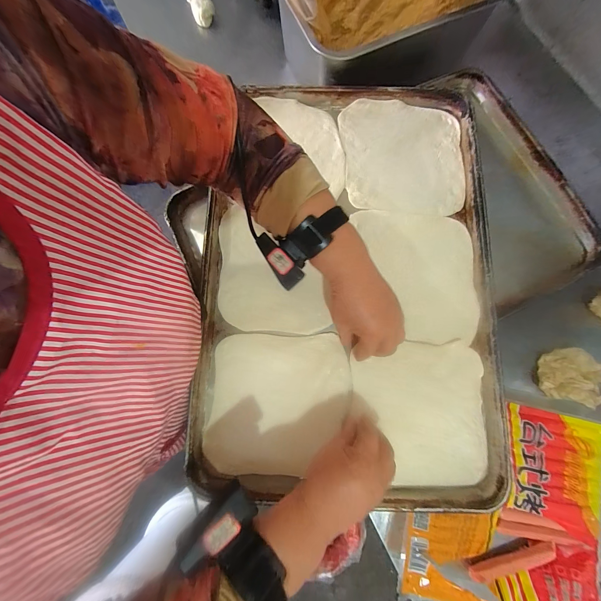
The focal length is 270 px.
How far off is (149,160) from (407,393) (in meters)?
0.390

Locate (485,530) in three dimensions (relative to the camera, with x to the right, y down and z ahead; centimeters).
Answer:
(26.9, 33.4, 38.7)

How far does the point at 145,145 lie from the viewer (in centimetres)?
20.0

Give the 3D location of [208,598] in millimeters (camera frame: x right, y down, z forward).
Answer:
(-72, 233, 208)

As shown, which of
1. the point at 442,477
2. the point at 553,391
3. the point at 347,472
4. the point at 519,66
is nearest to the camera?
the point at 347,472

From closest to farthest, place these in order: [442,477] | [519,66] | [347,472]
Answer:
1. [347,472]
2. [442,477]
3. [519,66]

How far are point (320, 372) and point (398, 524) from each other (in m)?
0.279

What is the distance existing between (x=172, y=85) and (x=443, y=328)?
405mm

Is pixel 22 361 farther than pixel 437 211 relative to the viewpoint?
No

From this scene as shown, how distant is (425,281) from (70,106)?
414 millimetres

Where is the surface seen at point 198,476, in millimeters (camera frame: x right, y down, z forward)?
(-130, 226, 341)

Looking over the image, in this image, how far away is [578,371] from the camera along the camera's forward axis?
1.416 ft

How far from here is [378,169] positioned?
0.425 metres

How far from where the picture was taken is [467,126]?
42.5 centimetres

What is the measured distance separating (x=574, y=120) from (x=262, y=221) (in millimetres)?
721

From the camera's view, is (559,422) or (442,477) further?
(559,422)

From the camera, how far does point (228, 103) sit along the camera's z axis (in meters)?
0.232

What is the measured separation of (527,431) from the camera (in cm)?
39.9

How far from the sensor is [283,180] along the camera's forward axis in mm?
262

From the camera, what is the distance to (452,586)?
362 millimetres

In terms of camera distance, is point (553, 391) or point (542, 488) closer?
point (542, 488)

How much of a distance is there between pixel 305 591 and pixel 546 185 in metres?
1.543

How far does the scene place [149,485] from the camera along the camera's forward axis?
1098mm
